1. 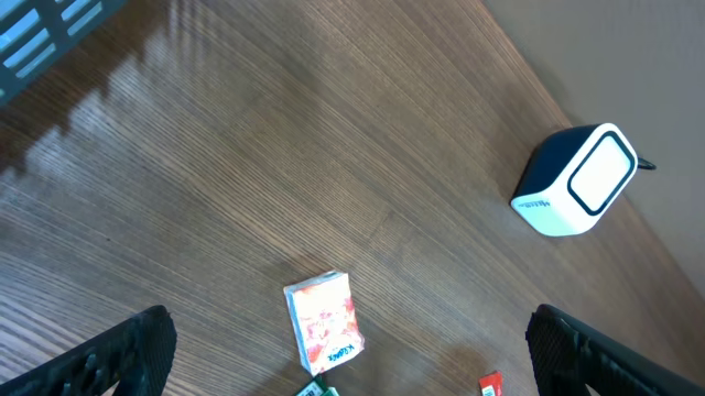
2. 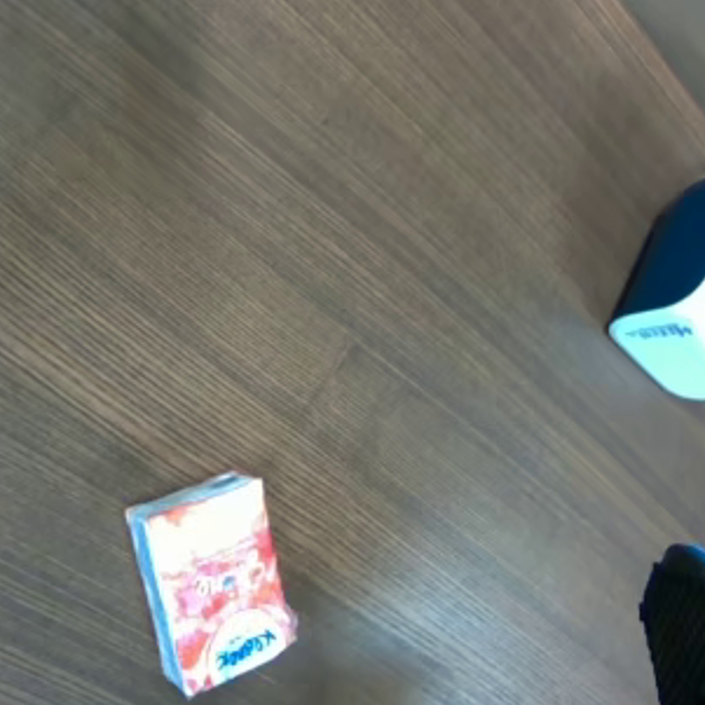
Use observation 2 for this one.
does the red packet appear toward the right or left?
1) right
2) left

2)

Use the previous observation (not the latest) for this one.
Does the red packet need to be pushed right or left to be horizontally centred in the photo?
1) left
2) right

1)

